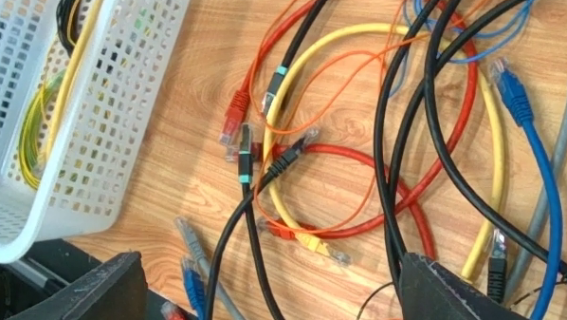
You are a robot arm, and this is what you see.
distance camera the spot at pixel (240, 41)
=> Depth: 19.5 in.
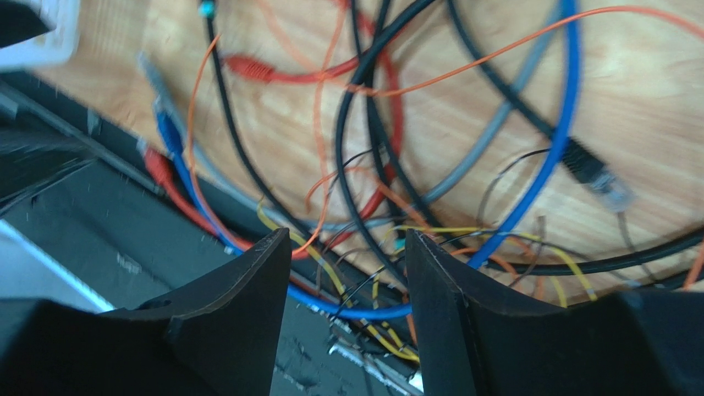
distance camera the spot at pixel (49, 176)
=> Depth: 5.0 in.
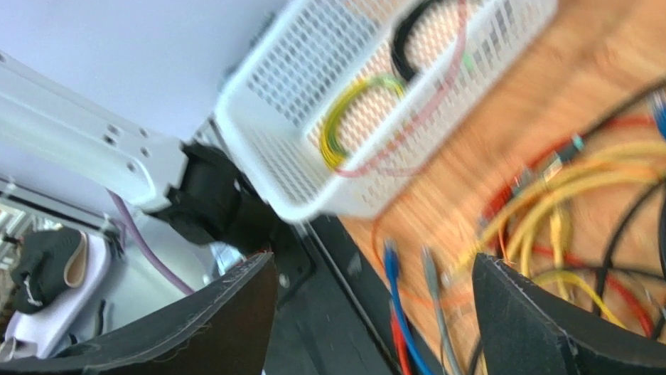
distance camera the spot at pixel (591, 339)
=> Depth: 2.9 in.
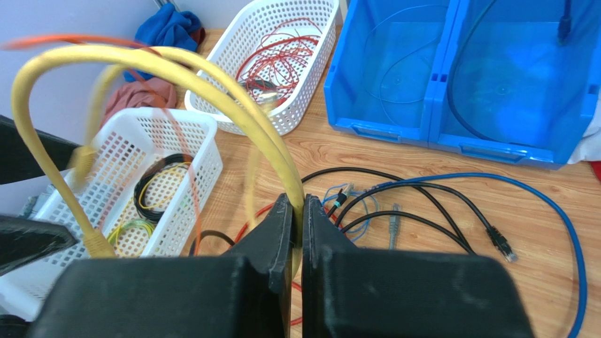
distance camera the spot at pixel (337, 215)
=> Depth: 17.7 in.
